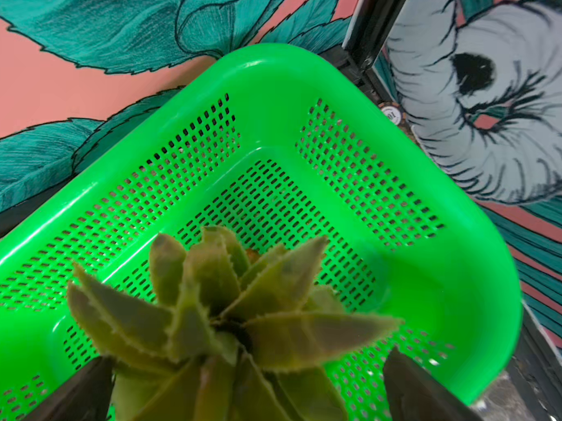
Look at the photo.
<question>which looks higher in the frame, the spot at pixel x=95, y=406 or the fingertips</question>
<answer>The fingertips</answer>
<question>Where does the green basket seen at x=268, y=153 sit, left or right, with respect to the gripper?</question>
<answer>Right</answer>
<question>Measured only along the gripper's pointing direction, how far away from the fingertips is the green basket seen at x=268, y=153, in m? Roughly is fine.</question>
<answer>Approx. 0.22 m</answer>
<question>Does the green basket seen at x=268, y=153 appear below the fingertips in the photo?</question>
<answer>No</answer>
